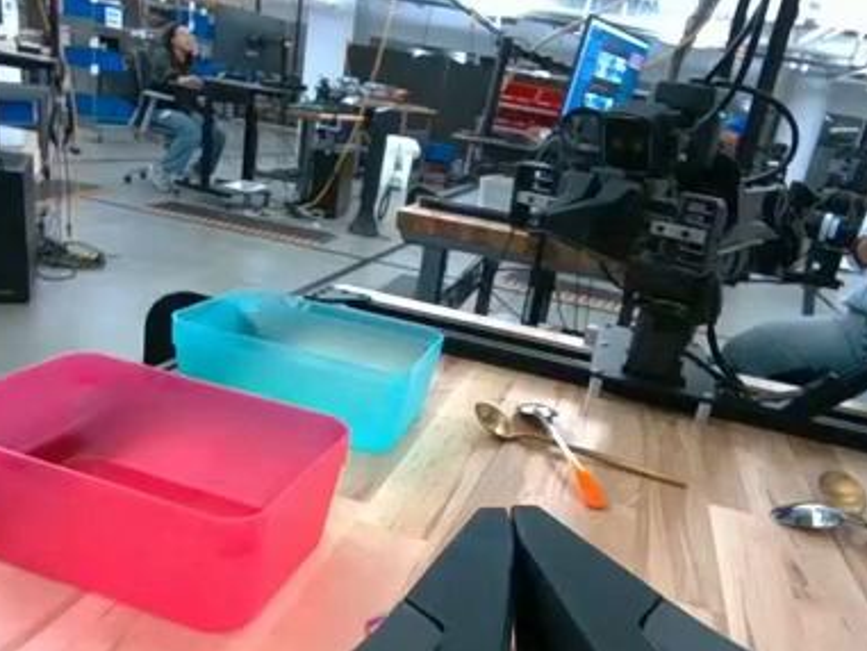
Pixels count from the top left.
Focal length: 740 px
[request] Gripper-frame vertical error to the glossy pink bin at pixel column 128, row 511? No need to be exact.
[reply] 0.09 metres down
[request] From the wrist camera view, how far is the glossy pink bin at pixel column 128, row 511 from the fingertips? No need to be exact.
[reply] 0.26 metres
